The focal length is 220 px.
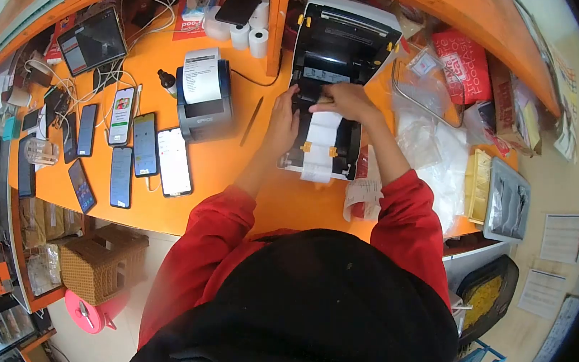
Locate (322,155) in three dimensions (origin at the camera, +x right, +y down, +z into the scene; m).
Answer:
(0.070, -0.054, 0.462)

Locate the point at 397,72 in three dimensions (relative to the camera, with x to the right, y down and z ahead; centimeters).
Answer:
(33.9, -32.1, 56.2)

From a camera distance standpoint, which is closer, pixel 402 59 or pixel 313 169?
pixel 313 169

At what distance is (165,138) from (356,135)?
0.456 metres

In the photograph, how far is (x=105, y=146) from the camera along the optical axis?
455 millimetres

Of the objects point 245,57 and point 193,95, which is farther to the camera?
point 245,57

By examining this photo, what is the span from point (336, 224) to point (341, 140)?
19.9 cm

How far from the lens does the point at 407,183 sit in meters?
0.330

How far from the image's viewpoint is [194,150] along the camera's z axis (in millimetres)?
492

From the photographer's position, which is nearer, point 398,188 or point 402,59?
point 398,188

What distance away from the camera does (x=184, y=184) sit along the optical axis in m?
0.489

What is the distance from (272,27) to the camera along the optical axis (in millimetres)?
317

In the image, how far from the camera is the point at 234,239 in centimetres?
34.6

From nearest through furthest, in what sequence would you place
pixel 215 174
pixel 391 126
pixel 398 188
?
pixel 398 188 → pixel 215 174 → pixel 391 126

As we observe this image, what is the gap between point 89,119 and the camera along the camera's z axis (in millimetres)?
436

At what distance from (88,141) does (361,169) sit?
753 millimetres

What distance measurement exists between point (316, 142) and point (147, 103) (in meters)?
0.455

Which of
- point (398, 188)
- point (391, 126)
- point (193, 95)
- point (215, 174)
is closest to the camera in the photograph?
point (398, 188)

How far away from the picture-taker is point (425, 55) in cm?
51.5

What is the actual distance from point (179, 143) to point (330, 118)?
357 mm

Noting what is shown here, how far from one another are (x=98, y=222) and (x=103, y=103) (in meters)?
1.054

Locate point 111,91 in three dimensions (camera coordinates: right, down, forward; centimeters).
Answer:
(-51.6, -25.8, 45.3)

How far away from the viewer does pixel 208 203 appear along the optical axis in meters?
0.358
